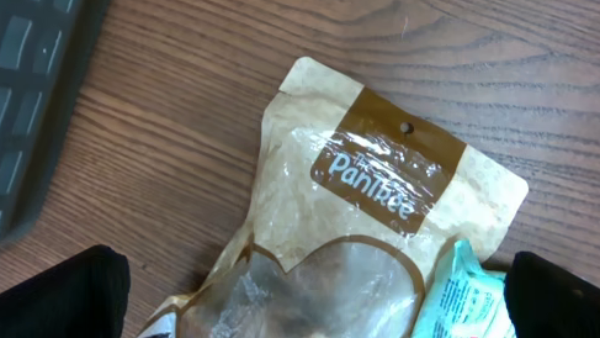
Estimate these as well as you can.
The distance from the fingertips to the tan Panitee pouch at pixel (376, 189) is 5 in.
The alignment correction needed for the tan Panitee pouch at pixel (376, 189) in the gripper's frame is 1 in right and 2 in down.
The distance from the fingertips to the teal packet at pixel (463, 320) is 6 in.
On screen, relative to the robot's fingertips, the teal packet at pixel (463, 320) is lower.
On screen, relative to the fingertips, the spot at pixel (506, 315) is lower.
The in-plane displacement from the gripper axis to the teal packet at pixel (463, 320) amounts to 3 in right and 4 in down.
